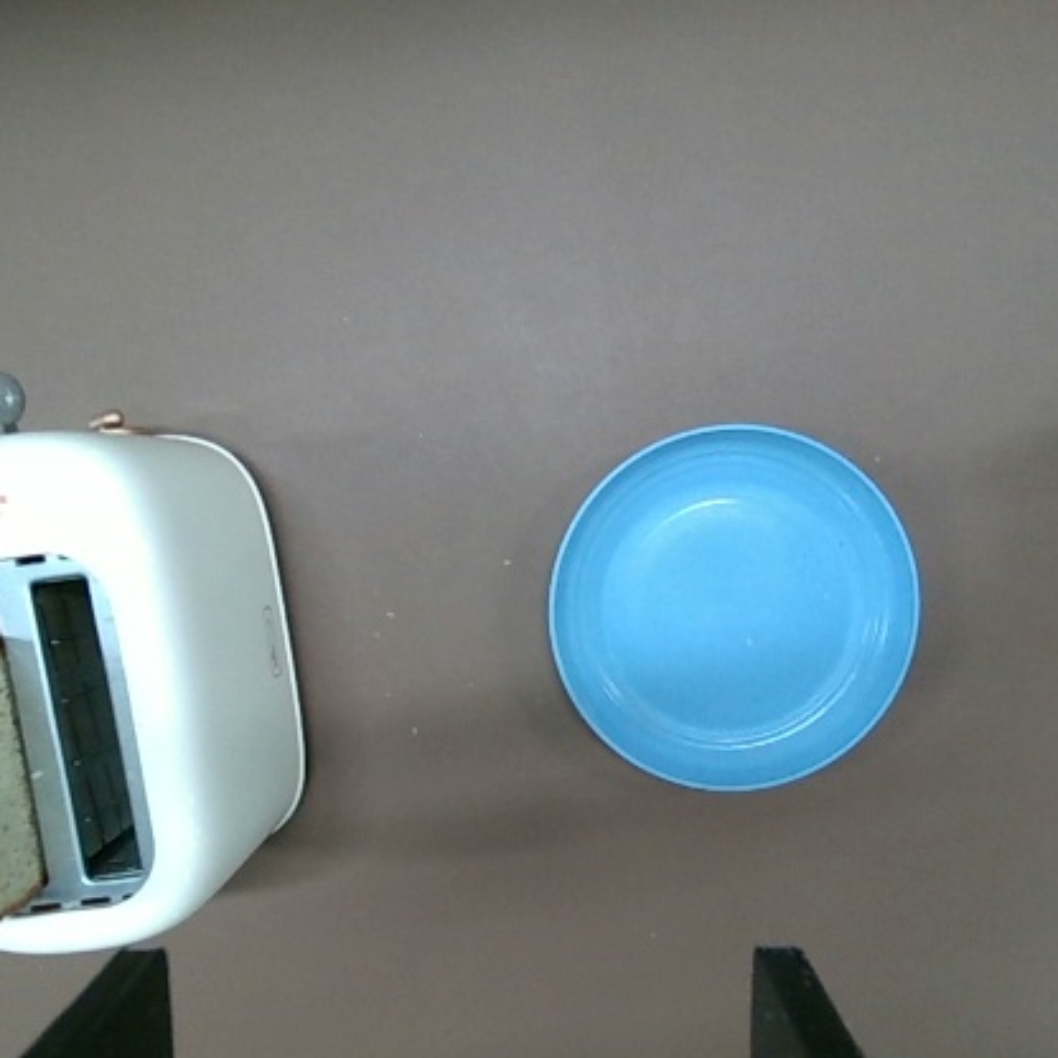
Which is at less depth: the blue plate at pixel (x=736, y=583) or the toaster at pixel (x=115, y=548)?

The toaster.

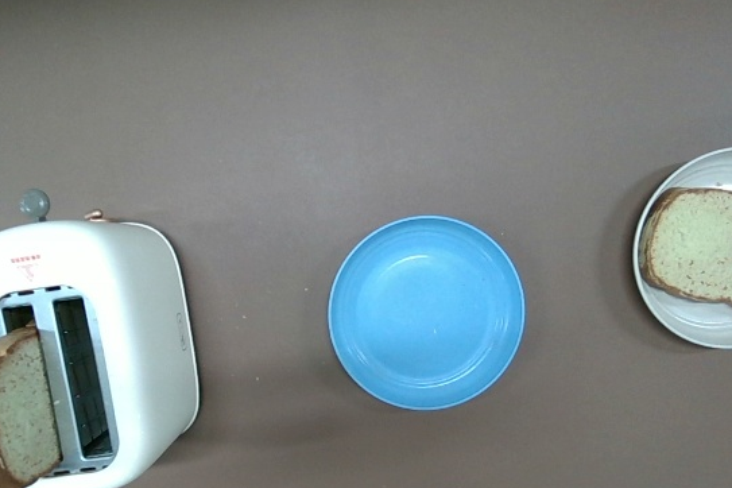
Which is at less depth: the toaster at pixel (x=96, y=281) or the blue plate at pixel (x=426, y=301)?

The toaster.

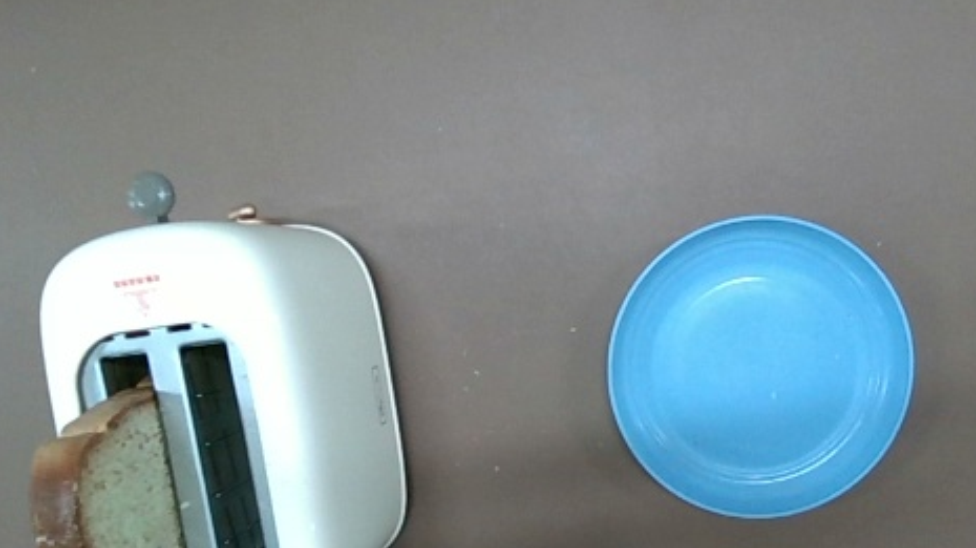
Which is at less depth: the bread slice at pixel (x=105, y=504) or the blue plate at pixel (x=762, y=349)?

The bread slice.

